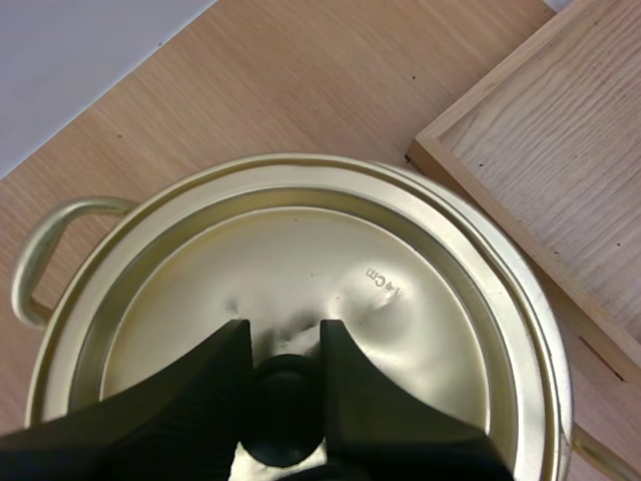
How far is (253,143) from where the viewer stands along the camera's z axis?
21.9cm

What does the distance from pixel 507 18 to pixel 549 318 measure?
183 mm

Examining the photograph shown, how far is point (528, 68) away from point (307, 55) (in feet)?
0.399

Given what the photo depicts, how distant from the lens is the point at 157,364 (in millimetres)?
137

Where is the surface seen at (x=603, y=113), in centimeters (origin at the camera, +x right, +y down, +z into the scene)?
(14.6, -6.7, 20.4)

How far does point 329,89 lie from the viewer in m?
0.222

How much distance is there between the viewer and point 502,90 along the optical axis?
0.679 ft

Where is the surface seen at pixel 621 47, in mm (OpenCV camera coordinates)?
(159, -104, 208)

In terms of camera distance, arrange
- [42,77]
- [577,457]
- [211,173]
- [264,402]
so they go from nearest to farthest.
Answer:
[264,402], [211,173], [577,457], [42,77]

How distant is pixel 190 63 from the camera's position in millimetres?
227

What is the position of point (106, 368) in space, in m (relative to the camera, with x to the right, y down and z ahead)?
(-0.078, 0.046, 0.137)

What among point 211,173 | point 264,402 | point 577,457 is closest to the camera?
point 264,402

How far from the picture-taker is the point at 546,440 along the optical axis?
12.4cm

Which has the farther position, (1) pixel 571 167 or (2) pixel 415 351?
(1) pixel 571 167

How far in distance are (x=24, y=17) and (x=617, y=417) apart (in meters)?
0.400

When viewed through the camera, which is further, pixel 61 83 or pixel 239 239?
pixel 61 83

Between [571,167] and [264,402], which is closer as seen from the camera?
[264,402]

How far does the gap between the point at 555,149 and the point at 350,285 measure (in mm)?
144

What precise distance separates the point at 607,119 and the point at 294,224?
181 mm

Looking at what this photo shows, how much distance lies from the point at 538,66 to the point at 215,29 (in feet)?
0.604

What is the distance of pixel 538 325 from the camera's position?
129mm

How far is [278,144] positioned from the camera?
0.219 meters

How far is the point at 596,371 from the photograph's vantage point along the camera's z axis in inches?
7.68
